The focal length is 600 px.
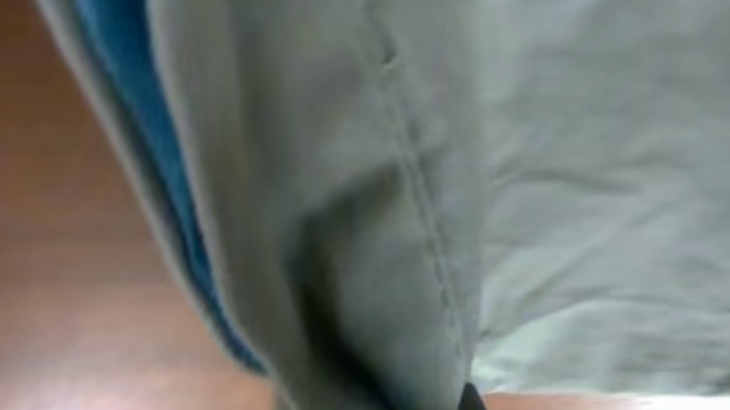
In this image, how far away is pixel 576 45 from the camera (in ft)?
1.042

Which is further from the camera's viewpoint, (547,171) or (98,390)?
(98,390)

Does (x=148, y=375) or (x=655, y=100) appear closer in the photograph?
(x=655, y=100)

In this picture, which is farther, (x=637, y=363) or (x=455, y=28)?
(x=637, y=363)

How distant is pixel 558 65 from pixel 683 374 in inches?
8.18

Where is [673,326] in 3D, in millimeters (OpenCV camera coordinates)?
(189, 75, 346)

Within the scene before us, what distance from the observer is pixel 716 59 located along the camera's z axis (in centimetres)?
31.5

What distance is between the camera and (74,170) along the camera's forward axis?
1.139 feet

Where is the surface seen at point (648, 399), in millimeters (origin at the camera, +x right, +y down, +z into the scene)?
(178, 123, 356)

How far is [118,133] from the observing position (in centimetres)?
34.0

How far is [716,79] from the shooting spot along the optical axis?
1.041 feet

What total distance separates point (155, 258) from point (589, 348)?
0.855 feet

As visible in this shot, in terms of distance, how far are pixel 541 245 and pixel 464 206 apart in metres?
0.051

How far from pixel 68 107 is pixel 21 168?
0.044 metres

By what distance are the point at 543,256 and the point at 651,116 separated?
0.101 meters

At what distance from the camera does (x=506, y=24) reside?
0.316 m

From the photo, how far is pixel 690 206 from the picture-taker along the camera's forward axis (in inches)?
13.05

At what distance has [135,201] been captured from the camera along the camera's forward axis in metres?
0.349

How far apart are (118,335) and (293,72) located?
18.4cm

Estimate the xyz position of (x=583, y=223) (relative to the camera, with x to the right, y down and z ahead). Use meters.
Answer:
(0.127, 0.011, 0.335)

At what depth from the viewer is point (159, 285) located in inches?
14.09
